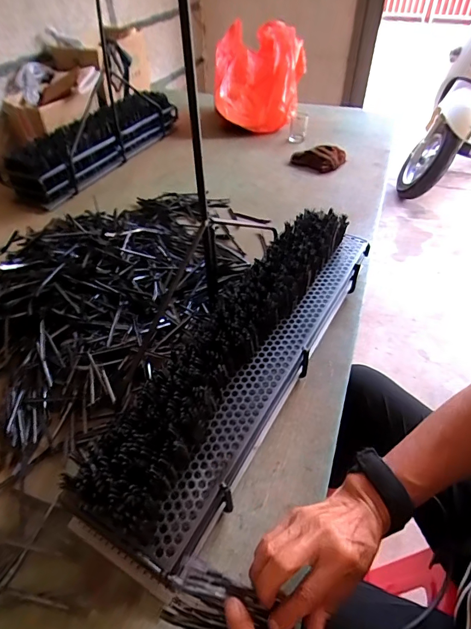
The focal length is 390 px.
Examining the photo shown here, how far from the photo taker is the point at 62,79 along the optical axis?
3.502 ft

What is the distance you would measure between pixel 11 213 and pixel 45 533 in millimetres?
772

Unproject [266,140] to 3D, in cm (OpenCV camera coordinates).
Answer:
(9.5, -53.2, 118.3)

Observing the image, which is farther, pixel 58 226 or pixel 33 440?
pixel 58 226

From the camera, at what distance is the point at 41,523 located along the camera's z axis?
0.434 meters

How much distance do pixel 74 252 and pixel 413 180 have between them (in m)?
1.841

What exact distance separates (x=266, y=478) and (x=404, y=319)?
1.145 m

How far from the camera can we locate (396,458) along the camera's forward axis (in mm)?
367

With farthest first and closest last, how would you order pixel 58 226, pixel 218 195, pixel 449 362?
pixel 449 362
pixel 218 195
pixel 58 226

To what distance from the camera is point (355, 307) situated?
68.3 centimetres

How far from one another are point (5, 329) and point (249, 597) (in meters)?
0.524

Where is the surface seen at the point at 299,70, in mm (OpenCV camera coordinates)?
(194, -742, 1176)

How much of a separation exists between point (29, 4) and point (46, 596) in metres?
1.343

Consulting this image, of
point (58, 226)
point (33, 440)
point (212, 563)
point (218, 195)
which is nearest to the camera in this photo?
point (212, 563)

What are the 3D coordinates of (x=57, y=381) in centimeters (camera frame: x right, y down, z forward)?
(-25.7, 9.7, 55.6)

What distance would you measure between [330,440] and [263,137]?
99.8cm

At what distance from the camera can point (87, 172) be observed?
3.357ft

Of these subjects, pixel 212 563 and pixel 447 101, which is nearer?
pixel 212 563

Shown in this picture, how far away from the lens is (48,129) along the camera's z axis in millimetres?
1004

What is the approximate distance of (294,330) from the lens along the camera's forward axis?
55.3 centimetres

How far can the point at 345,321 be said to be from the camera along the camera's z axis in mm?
655

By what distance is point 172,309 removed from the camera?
652mm

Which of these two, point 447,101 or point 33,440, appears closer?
point 33,440
